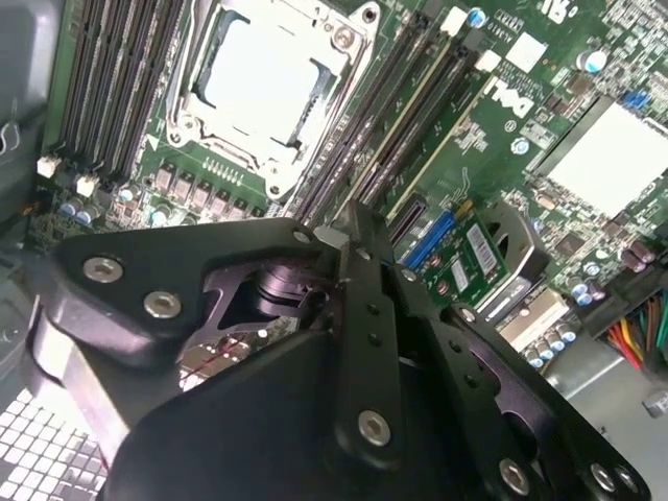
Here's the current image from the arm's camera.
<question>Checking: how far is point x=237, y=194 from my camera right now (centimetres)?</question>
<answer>22.3 cm</answer>
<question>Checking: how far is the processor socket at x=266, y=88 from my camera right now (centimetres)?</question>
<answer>18.6 cm</answer>
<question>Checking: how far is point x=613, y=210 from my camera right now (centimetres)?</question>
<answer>20.2 cm</answer>
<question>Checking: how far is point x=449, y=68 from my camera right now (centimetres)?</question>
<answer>17.9 cm</answer>
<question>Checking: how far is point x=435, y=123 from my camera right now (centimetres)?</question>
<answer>18.8 cm</answer>
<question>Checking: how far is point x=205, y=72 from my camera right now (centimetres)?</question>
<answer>18.6 cm</answer>
